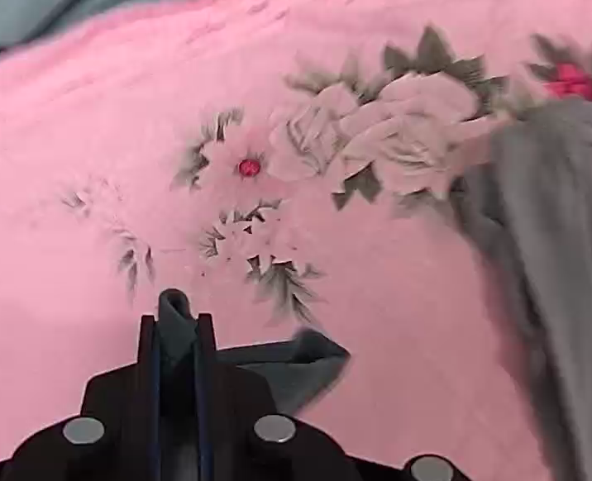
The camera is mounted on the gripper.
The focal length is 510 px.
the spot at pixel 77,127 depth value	405 millimetres
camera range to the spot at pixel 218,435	81 millimetres
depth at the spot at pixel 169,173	365 millimetres
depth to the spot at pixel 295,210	330 millimetres
